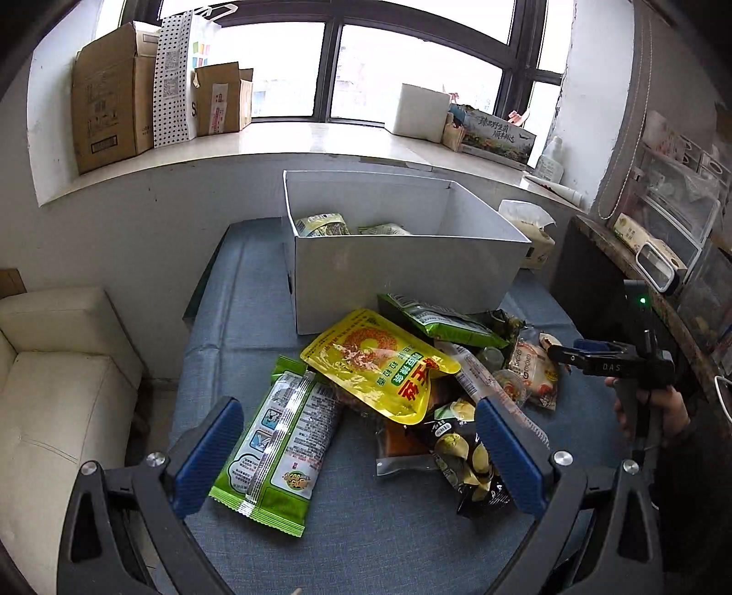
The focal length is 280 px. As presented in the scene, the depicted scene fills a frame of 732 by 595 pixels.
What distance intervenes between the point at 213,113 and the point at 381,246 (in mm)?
689

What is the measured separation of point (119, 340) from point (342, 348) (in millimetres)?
701

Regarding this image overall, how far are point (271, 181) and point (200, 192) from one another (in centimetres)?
13.6

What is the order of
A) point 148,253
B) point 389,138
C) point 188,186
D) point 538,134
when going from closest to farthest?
point 188,186 → point 148,253 → point 389,138 → point 538,134

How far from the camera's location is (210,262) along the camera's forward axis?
50.8cm

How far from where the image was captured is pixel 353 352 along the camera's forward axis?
24.2 centimetres

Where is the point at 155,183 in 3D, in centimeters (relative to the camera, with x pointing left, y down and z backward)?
(37.7, -24.4, -36.9)

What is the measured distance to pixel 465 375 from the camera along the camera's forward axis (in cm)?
24.2

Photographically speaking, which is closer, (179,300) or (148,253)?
(148,253)

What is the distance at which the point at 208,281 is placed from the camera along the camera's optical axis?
35.1 cm

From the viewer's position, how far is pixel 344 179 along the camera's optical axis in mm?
382

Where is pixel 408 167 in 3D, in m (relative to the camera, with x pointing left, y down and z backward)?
(-0.087, -0.275, -0.461)

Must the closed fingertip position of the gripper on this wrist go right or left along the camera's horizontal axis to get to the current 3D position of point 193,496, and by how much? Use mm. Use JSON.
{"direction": "left", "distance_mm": 51}

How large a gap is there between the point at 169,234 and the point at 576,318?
4.668 feet

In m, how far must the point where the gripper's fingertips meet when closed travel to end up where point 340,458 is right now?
0.12

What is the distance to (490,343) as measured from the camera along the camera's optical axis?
0.29 metres

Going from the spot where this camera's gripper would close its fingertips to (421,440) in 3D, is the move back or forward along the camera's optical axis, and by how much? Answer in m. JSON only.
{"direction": "forward", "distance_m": 0.063}

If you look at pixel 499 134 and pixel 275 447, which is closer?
pixel 275 447

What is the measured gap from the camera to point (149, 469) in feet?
0.18

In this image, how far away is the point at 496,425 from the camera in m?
0.09

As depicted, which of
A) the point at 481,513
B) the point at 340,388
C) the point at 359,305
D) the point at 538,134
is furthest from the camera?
the point at 538,134

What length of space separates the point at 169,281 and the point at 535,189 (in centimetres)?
92.4

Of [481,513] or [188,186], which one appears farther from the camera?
[188,186]

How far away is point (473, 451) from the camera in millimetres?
180

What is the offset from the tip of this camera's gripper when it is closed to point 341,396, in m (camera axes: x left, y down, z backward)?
(0.016, 0.032, -0.100)

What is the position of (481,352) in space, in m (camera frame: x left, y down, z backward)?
(-0.130, 0.038, -0.284)

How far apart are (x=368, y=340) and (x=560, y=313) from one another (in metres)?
0.38
